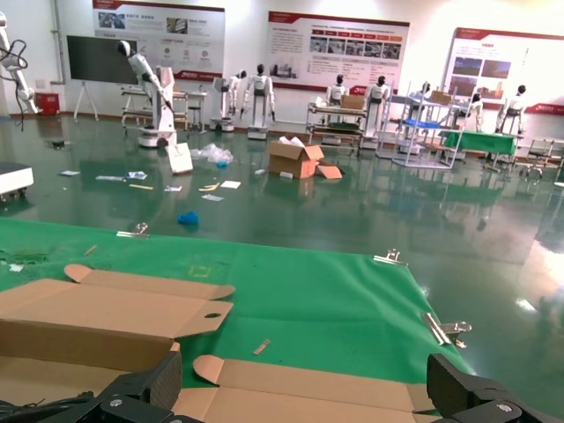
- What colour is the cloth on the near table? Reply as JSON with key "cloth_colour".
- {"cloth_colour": "green"}
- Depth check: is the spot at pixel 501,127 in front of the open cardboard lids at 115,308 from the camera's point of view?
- no
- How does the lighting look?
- The room is brightly lit, with reflections on the shiny floor.
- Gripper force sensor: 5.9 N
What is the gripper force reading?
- The gripper force sensor reads 5.9 N.
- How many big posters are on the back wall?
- Three posters
